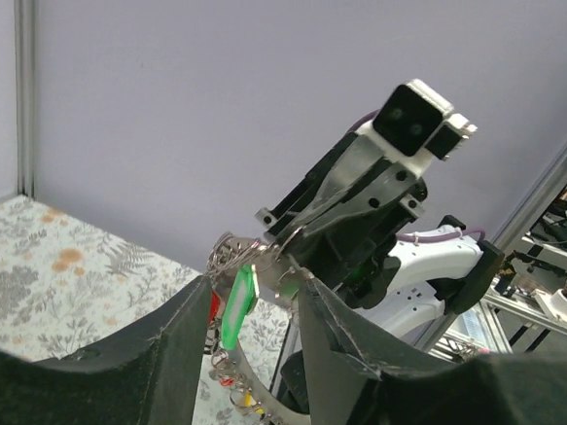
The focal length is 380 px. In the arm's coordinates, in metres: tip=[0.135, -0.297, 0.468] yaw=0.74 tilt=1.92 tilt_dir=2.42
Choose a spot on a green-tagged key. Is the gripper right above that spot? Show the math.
Green-tagged key: at (245, 291)
Spot straight below the gripper: below the image
Gap right in the image ≈ 0.004 m
Gap up in the image ≈ 0.026 m
Image right, in the arm's axes = (cos(yaw), sin(yaw)) = (cos(0.74), sin(0.74)) = (0.738, 0.674)
Image up, in the arm's axes = (-sin(yaw), cos(yaw)) = (-0.674, 0.738)
Move = gap right × image right + gap up × image up = 0.004 × (0.738, 0.674) + 0.026 × (-0.674, 0.738) = (-0.015, 0.022) m
New position = tip + move = (0.135, -0.297) + (-0.015, 0.022) = (0.120, -0.275) m
Distance to move = √((-0.015)² + 0.022²) = 0.027 m
Lined up (within 0.02 m)? 0.027 ≥ 0.02, so no
